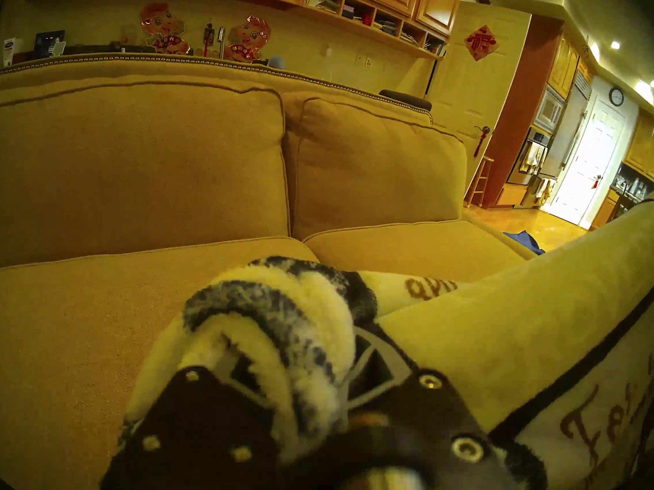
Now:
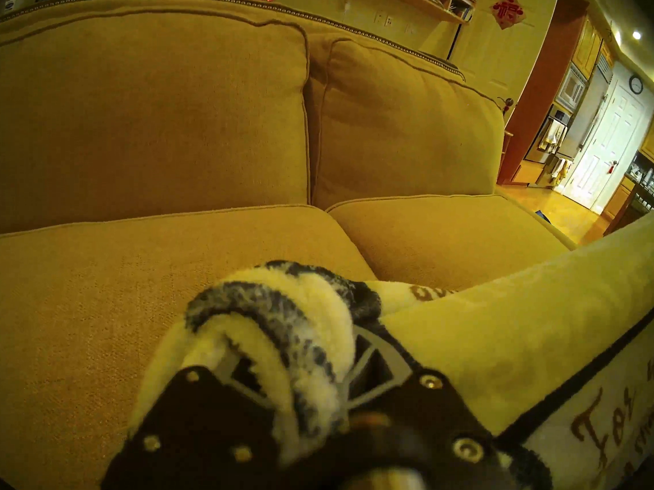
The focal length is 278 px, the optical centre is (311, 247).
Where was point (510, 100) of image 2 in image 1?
[486, 128]
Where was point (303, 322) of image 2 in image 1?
moved
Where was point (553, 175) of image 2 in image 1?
[537, 195]
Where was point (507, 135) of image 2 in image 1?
[488, 161]
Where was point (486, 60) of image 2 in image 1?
[462, 92]
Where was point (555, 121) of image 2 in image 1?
[535, 144]
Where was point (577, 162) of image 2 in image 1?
[561, 181]
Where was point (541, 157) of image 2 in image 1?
[523, 179]
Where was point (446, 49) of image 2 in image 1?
[424, 85]
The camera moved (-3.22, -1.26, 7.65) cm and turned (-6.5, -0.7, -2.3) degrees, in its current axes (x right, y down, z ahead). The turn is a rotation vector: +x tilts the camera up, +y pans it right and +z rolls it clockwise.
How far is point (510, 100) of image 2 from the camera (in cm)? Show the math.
Match in image 1: (486, 128)
Lens distortion: too large to triangulate
Estimated depth ≈ 206.8 cm
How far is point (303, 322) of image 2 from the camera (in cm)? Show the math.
Match in image 1: it moved, so can't triangulate
Estimated depth ≈ 8.5 cm
